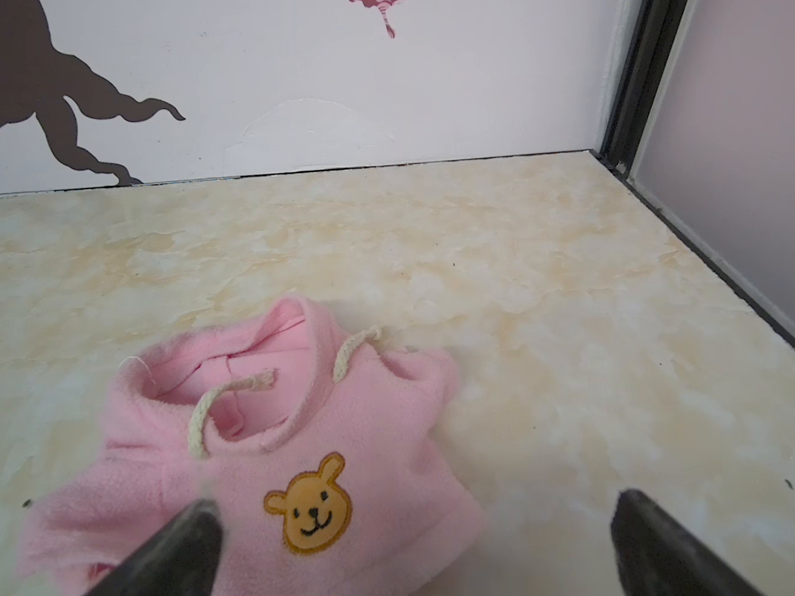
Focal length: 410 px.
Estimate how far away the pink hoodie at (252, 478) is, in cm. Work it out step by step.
True size ≈ 16.8 cm
Edges: (102, 419), (454, 558)
Size in the image = sqrt((454 - 102)^2 + (558 - 419)^2) = 378 px
Depth = focal length * true size / size in the image = 410 * 16.8 / 378 = 18.2 cm
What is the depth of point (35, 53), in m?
0.39
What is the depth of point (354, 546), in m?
0.17
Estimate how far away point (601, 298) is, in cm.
28.4
